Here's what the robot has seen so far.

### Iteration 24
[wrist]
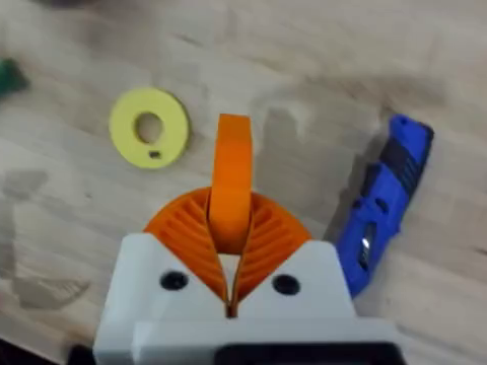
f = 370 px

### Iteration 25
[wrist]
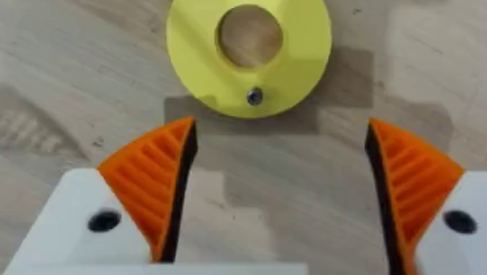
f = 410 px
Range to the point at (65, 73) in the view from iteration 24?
approx. 418 millimetres
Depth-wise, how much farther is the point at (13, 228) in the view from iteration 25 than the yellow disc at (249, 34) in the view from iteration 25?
approx. 63 millimetres
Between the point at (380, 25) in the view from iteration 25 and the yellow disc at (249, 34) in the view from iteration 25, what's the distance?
approx. 75 millimetres
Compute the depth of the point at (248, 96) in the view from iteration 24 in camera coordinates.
approx. 412 millimetres
